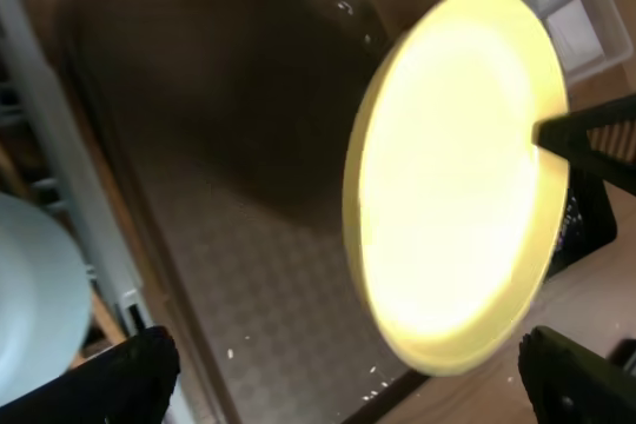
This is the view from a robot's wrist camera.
> What's the left-right separation from the fingertips to the yellow plate at <455, 189>?
65 millimeters right
> Quick check: fingertips to the yellow plate at <455, 189>, along the approach axis, how far?
137 millimeters
